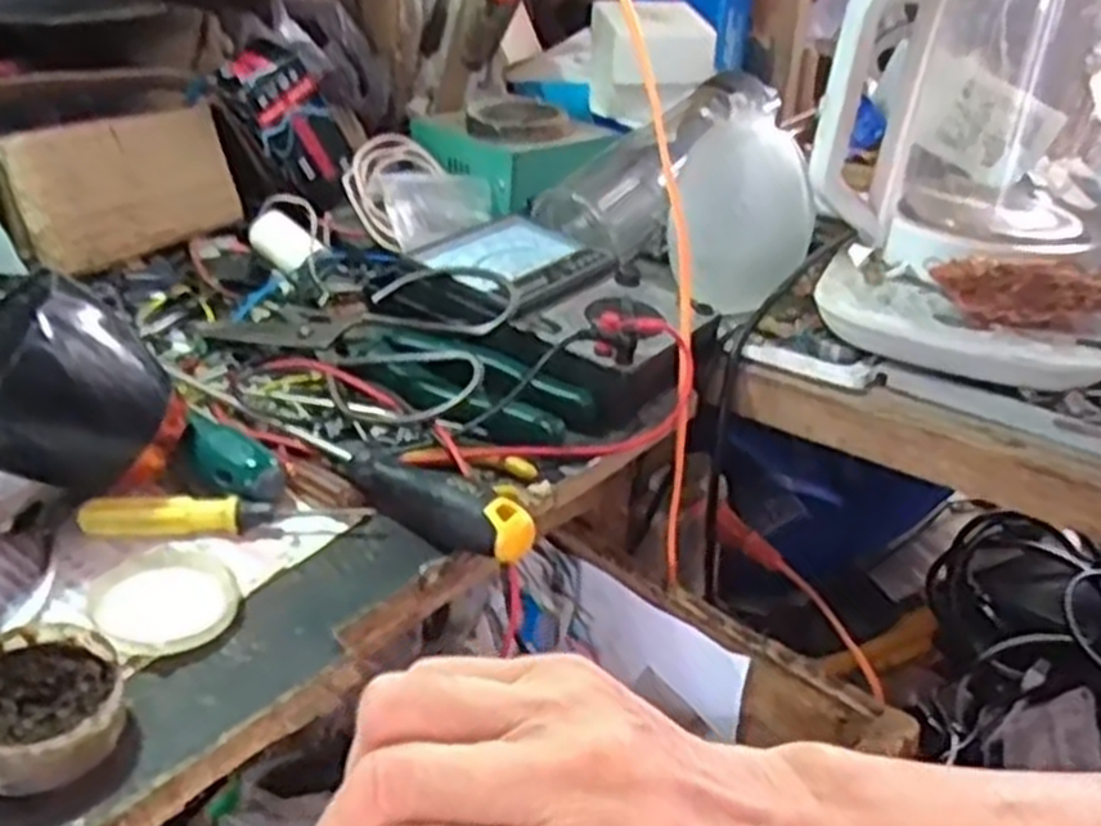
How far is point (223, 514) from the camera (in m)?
0.444
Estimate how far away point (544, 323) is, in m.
0.582
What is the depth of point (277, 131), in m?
0.679
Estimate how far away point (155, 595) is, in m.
0.405
